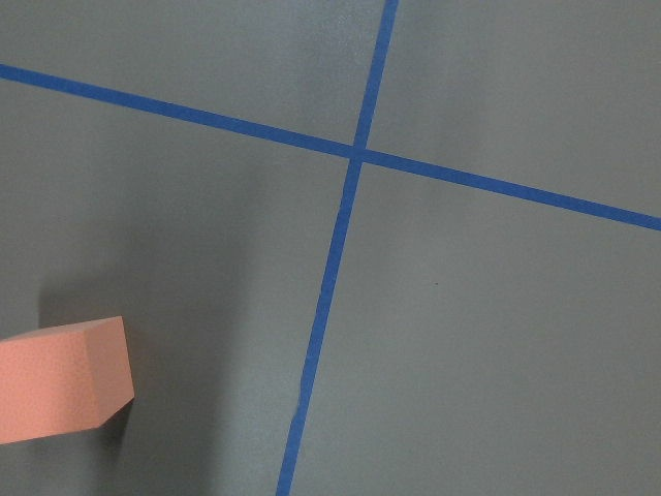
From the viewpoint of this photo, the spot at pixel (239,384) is 35.5 cm away.
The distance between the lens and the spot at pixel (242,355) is 35.5 cm.
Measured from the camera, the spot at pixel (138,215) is 34.9 cm away.
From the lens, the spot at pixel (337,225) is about 36.0 cm away.
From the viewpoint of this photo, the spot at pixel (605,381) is 37.6 cm away.
